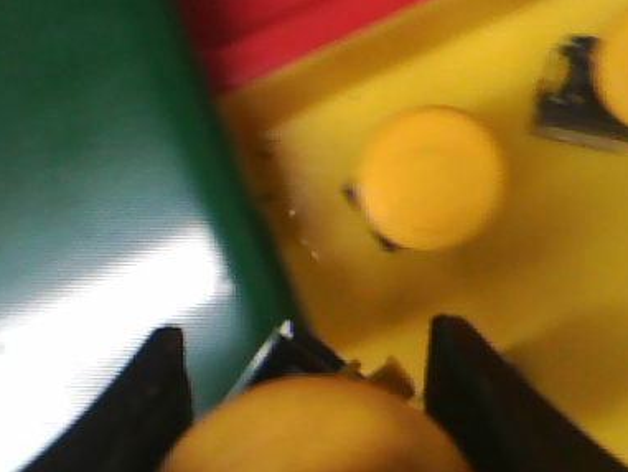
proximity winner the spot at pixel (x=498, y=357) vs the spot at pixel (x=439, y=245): the spot at pixel (x=498, y=357)
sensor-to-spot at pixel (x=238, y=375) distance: 8.6 in
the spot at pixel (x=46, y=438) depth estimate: 8.7 in
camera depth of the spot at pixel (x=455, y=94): 11.1 in
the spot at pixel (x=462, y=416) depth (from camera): 3.8 in
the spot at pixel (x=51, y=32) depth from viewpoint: 8.7 in
